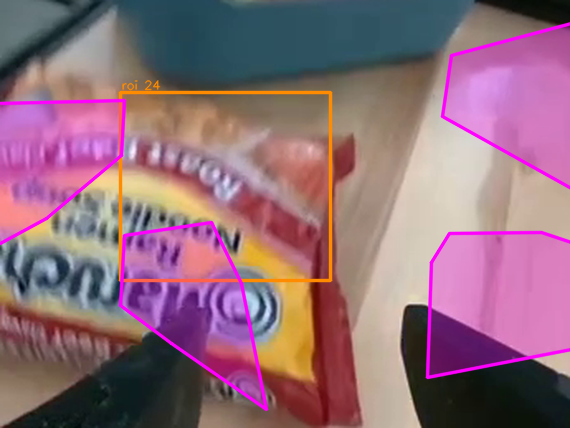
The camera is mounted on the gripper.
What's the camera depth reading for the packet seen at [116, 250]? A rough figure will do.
0.15 m
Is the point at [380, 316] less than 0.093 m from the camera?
no
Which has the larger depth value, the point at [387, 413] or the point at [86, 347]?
the point at [387, 413]
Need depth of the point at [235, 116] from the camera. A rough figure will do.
0.26 m
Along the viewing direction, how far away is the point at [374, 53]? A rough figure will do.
0.29 m
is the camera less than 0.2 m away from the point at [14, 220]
yes
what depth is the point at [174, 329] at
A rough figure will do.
0.09 m
